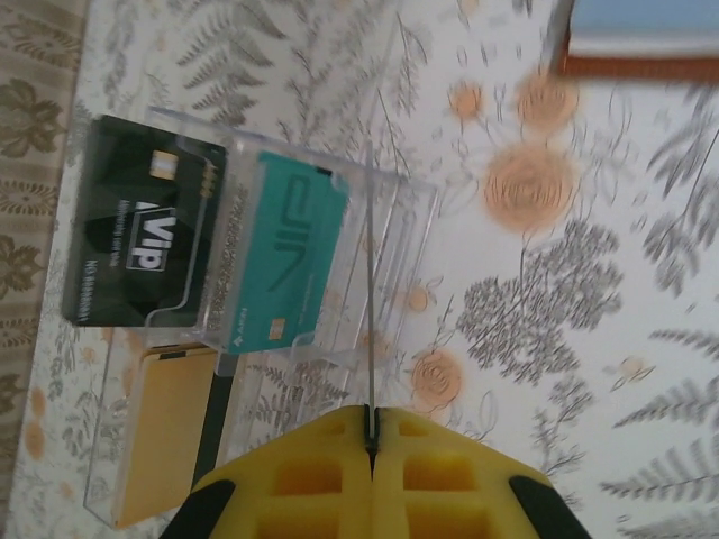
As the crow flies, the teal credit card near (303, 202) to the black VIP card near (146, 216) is 0.068 m.
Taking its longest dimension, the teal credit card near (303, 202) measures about 0.091 m.
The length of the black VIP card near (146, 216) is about 0.088 m.
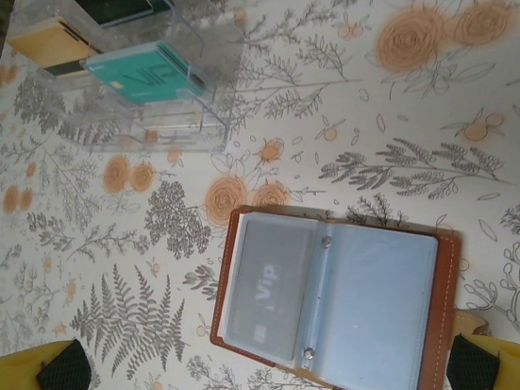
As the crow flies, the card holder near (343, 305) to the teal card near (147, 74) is 0.221 m.
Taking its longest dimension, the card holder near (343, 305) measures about 0.156 m.
